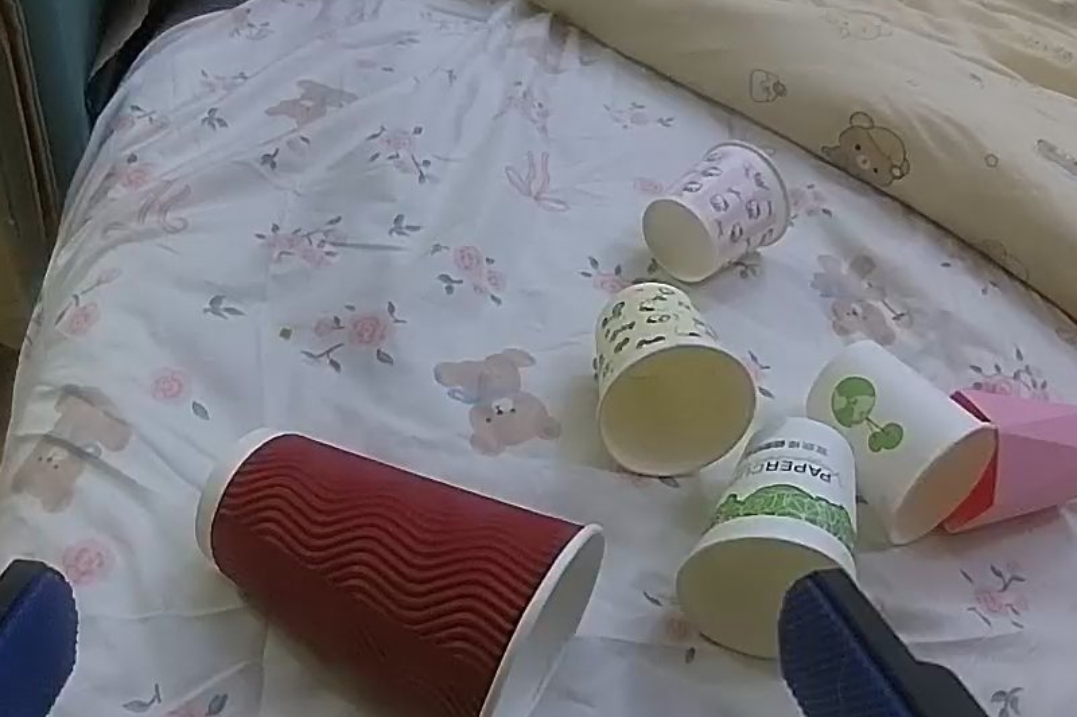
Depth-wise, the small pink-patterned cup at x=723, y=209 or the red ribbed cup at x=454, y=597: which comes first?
The red ribbed cup sits closer.

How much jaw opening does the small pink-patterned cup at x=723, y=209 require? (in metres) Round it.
0.06 metres or so.

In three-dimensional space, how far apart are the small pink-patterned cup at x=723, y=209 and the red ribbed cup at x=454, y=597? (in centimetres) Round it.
approx 30 centimetres

